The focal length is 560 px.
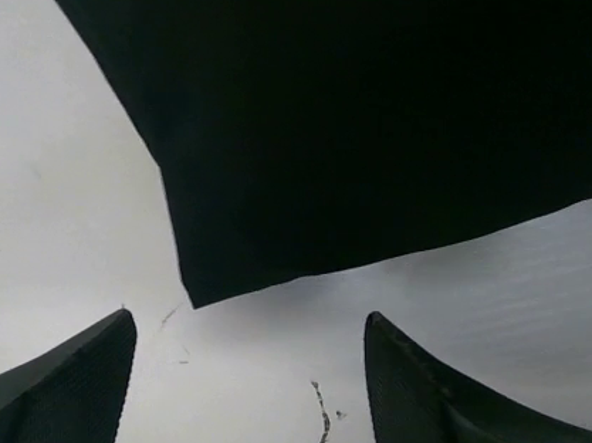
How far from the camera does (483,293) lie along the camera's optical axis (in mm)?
158

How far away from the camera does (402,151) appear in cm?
14.4

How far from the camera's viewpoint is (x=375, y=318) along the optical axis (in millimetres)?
140

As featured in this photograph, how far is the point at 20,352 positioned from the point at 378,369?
162mm

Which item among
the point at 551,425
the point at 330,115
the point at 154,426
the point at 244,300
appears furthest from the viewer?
the point at 154,426

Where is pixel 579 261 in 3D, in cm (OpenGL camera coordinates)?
(7.4, -1.1, -14.7)

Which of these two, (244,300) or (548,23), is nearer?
(548,23)

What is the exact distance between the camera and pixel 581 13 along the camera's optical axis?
0.121 metres

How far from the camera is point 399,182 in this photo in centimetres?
14.7

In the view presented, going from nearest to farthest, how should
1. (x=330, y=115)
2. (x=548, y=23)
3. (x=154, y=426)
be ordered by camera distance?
(x=548, y=23) → (x=330, y=115) → (x=154, y=426)

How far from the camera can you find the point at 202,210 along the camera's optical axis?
167 mm

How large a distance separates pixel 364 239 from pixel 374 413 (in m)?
0.049

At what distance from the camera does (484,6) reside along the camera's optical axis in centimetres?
12.5

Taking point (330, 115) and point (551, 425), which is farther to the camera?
point (330, 115)

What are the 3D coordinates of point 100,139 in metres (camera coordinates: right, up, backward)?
(-0.058, 0.024, -0.164)

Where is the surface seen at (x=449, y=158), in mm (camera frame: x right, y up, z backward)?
(38, 15, -141)

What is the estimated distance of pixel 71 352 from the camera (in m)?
0.106

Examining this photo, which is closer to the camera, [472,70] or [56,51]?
[472,70]

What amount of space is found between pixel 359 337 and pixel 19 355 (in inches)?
5.59

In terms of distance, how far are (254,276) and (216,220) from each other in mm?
21

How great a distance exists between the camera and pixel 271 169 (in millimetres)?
155
